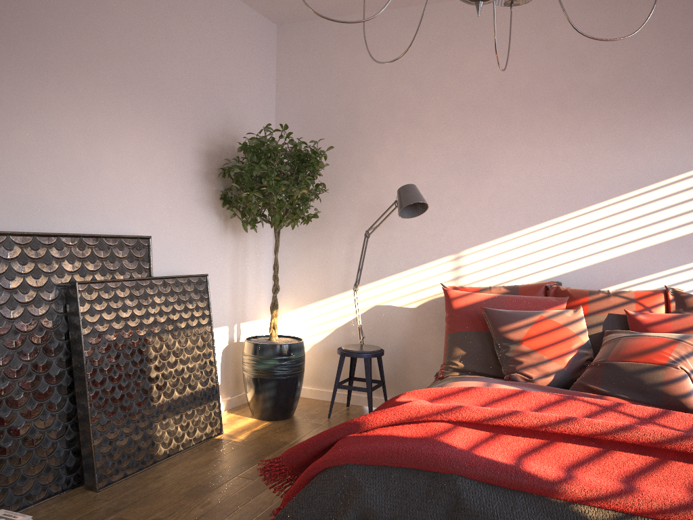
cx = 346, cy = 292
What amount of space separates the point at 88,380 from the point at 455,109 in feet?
9.55

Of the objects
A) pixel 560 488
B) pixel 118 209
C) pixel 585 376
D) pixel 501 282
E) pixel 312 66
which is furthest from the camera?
pixel 312 66

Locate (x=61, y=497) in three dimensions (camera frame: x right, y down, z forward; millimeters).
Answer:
(-1346, 964, 2828)

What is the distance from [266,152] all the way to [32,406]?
1977mm

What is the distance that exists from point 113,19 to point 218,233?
4.79 ft

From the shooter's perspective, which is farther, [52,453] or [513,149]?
[513,149]

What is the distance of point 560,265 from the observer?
3.94 metres

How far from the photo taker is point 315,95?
4583 mm

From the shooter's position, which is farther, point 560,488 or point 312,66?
point 312,66

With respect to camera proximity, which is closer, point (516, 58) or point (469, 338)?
point (469, 338)

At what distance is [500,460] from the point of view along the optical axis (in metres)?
2.02

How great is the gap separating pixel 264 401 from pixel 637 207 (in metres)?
2.71

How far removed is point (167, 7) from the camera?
3.55m

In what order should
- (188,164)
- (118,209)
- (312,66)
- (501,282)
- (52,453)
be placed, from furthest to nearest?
(312,66), (501,282), (188,164), (118,209), (52,453)

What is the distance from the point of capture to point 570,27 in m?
3.83

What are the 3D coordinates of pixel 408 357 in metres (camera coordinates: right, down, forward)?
(0.46, 0.47, 4.41)

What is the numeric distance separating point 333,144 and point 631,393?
2753 millimetres

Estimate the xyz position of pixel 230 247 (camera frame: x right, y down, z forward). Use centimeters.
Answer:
(-83, -33, 429)

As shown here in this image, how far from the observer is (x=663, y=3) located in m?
3.61

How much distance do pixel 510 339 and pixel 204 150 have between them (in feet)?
7.51

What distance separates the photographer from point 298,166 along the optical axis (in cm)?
397

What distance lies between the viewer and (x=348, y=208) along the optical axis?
4.53 metres

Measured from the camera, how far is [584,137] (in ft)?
12.6
